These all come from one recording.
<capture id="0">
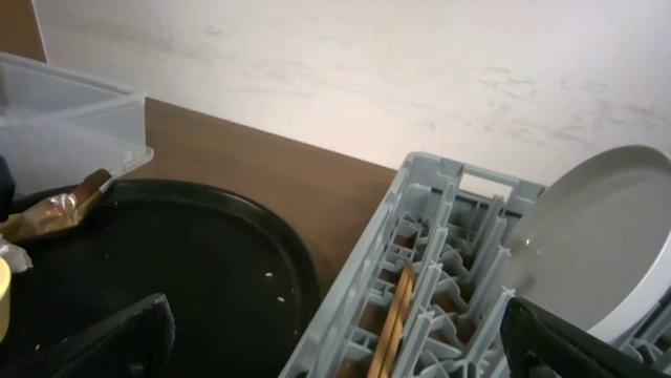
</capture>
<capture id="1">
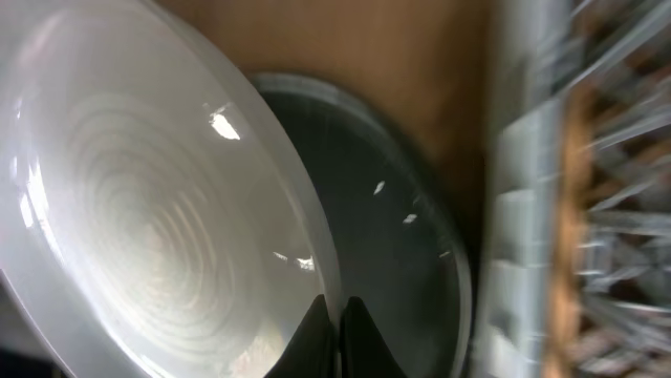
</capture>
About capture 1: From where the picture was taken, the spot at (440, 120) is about 26.4 cm away.
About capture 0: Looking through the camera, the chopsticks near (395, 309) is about 30.1 cm away.
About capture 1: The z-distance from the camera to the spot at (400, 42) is 27.6 cm.
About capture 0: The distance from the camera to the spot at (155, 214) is 40.7 cm.
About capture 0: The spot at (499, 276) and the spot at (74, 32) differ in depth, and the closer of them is the spot at (499, 276).
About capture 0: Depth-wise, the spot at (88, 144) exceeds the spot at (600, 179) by 13.4 cm.
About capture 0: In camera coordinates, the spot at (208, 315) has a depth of 29.5 cm.
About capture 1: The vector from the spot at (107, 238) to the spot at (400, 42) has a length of 24.5 cm.
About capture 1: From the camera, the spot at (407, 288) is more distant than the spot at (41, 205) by 12.1 cm.
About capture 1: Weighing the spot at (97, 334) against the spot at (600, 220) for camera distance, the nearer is the spot at (97, 334).
